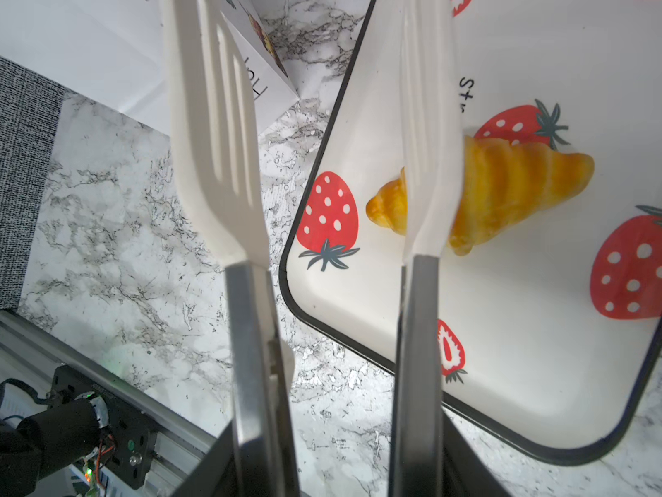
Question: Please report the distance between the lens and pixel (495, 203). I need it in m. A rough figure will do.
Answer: 0.17 metres

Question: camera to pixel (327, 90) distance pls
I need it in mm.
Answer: 277 millimetres

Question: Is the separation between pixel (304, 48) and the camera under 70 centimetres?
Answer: yes

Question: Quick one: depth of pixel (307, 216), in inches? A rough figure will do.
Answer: 10 inches

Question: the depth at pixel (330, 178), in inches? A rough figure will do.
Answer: 10 inches

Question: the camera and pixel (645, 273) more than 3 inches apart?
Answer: yes

